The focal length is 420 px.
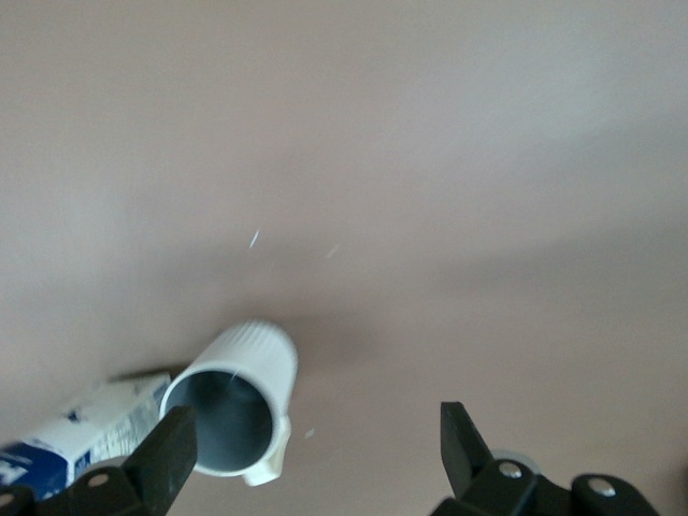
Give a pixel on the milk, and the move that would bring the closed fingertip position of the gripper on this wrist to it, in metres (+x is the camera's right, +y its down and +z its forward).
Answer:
[76, 434], offset (-0.168, 0.056, 0.109)

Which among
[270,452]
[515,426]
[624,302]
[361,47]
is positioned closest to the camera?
[270,452]

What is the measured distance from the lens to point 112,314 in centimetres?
37.1

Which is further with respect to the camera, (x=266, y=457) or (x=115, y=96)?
(x=115, y=96)

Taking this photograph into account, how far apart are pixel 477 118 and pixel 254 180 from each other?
18.7 cm

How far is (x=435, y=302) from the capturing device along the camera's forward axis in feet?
1.175

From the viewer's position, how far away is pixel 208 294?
0.364 meters

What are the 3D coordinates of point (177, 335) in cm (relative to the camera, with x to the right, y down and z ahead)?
(-15.2, 6.8, 37.2)

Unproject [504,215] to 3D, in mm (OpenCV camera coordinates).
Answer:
(130, -36, 342)

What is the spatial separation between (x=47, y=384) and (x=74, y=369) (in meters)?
0.032

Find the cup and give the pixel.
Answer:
(232, 398)

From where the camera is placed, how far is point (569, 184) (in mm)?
336

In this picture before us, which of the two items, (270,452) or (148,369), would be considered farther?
(148,369)

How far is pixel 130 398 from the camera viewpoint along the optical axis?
0.333m

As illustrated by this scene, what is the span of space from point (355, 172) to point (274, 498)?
1.042 ft

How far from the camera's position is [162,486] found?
4.79 inches

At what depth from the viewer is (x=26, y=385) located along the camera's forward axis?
0.386 meters

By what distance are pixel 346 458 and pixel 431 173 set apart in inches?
10.67

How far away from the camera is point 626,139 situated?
327mm
